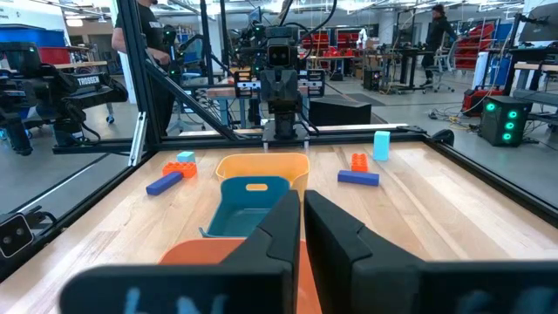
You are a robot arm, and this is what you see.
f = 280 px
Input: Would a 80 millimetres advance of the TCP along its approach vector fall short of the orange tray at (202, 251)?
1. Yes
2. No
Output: 1. Yes
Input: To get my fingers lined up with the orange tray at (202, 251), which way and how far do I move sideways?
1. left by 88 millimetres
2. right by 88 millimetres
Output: 1. left by 88 millimetres
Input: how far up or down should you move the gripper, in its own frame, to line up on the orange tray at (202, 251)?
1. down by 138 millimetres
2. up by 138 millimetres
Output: 1. down by 138 millimetres
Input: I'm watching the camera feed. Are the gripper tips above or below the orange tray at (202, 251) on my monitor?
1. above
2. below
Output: 1. above
